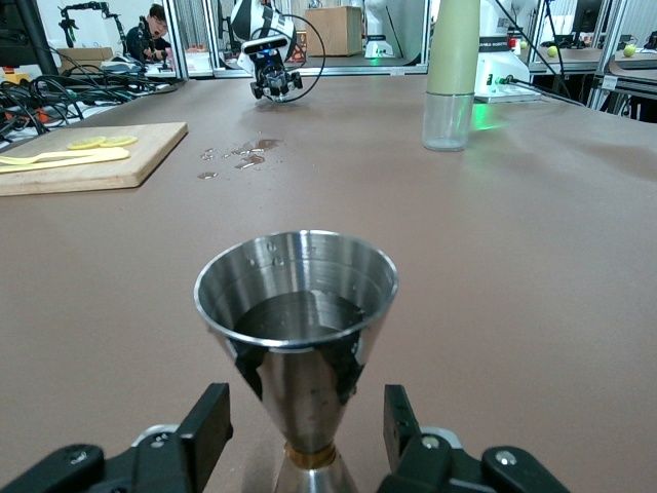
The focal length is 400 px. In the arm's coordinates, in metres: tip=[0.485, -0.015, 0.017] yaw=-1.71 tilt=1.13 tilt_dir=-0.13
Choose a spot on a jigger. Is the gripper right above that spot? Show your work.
Jigger: pixel (295, 302)
Where the gripper would land: (312, 450)
Offset right in the image ~ 0.002 m
Offset up in the image ~ -0.017 m, ignoring height (the point only appears above the landing spot because of the viewpoint)
Image right, in the arm's axes = (cos(yaw), sin(yaw)) = (cos(-1.71), sin(-1.71)) = (-0.139, -0.990)
Image up, in the arm's axes = (-sin(yaw), cos(yaw)) = (0.990, -0.139)
Move = offset right * image right + offset up * image up = 0.002 * (-0.139, -0.990) + (-0.017) * (0.990, -0.139) = (-0.017, 0.000) m
Goal = tip + move = (0.485, -0.015) + (-0.017, 0.000) = (0.468, -0.015) m
Distance to move = sqrt((-0.017)**2 + 0.000**2) = 0.017 m
Lined up (within 0.02 m)? 0.017 < 0.02, so yes
